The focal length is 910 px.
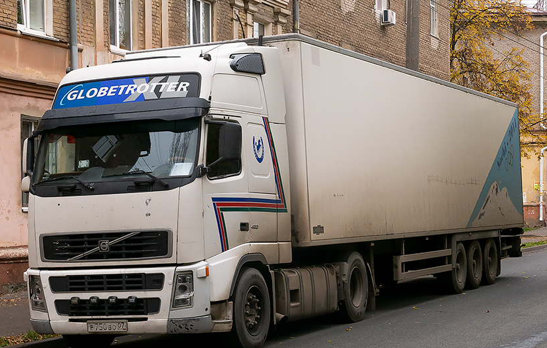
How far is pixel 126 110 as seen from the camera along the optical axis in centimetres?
966

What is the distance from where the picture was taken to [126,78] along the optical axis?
10.0 m

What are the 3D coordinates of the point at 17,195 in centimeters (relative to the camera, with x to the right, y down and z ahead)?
(-460, 40, 1613)

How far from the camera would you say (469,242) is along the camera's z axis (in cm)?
1758

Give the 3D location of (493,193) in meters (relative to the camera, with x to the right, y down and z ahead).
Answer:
(4.42, 0.38, 18.53)

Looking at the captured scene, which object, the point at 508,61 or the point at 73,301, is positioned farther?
the point at 508,61

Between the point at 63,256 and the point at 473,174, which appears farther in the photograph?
the point at 473,174

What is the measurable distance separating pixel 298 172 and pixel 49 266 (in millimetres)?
3224

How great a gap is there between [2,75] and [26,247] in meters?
3.08

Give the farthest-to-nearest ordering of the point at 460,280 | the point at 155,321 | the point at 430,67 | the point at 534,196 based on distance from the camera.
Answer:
the point at 534,196
the point at 430,67
the point at 460,280
the point at 155,321

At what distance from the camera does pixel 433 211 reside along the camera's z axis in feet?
50.0

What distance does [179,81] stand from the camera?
385 inches

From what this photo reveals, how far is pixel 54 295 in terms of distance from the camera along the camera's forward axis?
966 cm

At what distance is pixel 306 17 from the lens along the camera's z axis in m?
26.2

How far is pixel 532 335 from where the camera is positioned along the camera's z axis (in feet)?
35.5

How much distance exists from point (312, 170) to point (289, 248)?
1032 millimetres

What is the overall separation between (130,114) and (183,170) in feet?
2.90

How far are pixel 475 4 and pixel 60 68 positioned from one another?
25.4m

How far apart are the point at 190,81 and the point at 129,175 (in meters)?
1.23

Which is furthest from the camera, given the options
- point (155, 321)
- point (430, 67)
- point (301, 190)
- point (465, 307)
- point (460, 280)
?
point (430, 67)

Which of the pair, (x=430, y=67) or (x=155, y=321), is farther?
(x=430, y=67)

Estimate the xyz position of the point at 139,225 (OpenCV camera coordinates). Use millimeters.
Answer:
(-1381, 526, 9300)

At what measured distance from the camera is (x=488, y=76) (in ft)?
126
